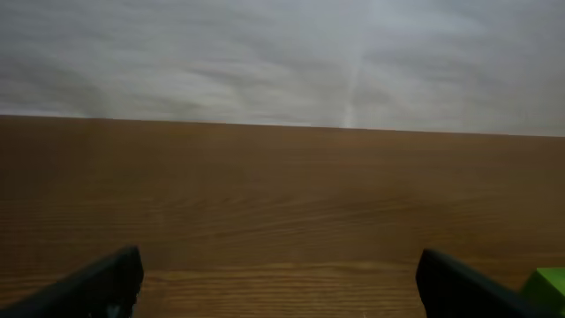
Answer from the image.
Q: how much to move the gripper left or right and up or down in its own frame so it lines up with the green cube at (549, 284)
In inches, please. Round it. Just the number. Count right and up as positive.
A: +8, -4
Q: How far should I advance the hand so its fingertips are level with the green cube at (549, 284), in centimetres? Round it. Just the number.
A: 9
